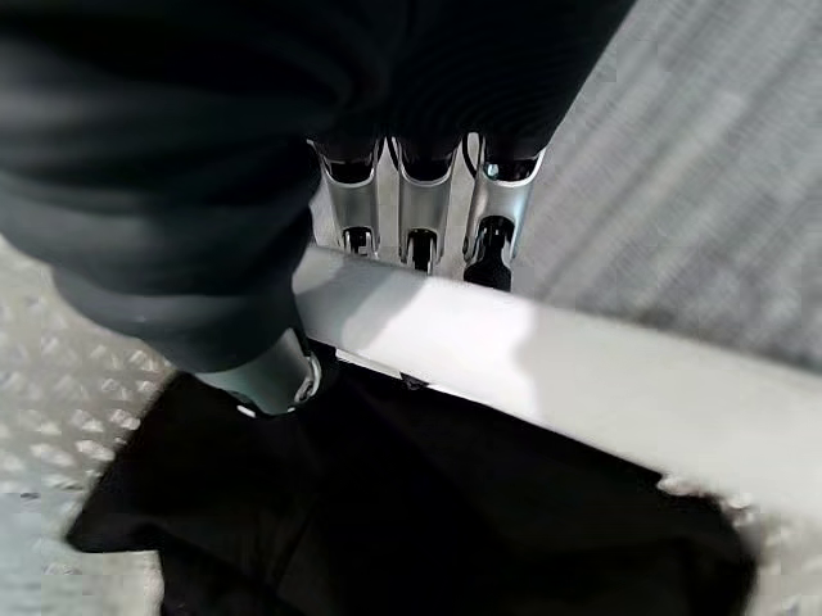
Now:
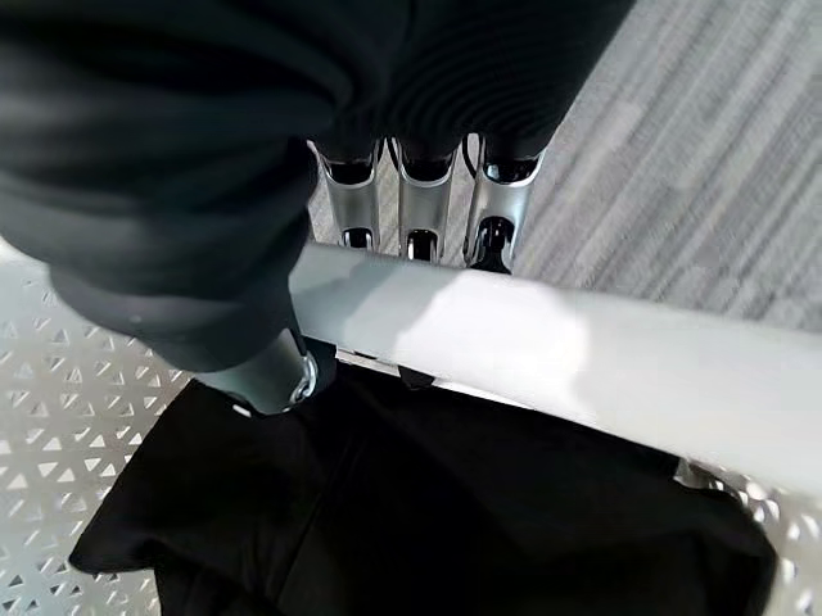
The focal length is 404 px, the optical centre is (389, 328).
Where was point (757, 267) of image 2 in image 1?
out of view
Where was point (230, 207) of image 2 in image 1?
on the gripper
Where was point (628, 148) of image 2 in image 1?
[731, 124]
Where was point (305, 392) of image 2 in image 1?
on the gripper
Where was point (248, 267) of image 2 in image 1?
on the gripper
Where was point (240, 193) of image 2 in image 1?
on the gripper
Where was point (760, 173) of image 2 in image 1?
out of view
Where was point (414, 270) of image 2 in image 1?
moved
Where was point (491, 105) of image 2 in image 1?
on the gripper
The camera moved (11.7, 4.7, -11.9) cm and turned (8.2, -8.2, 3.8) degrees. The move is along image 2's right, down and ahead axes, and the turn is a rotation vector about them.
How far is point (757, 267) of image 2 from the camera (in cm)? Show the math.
Same point in image 1: out of view, so can't triangulate
Depth by eye ≈ 47.8 cm
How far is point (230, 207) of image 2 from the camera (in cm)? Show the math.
Same point in image 1: it moves with the camera, so can't triangulate
Depth by eye ≈ 5.1 cm
